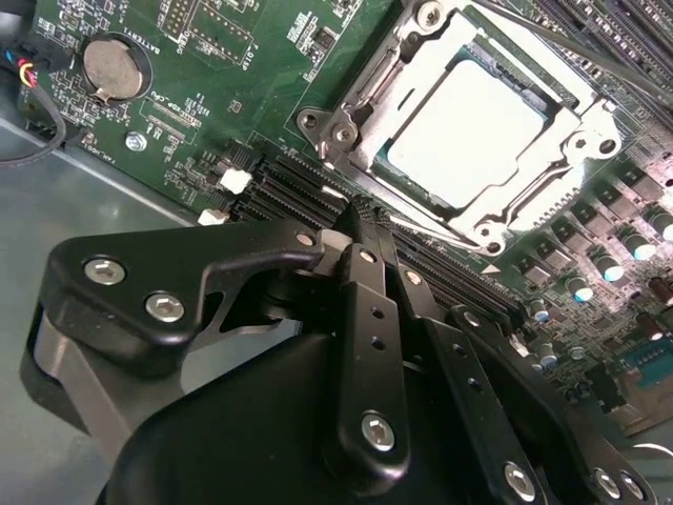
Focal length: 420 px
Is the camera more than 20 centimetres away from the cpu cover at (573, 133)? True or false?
False
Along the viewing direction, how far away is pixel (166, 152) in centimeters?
16.5 centimetres
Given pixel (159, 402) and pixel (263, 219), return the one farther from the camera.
Pixel (263, 219)
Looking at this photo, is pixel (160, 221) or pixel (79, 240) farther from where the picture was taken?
Pixel (160, 221)
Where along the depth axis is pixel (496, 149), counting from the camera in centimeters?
14.8 centimetres
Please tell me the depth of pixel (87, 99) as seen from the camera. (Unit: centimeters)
15.5 centimetres
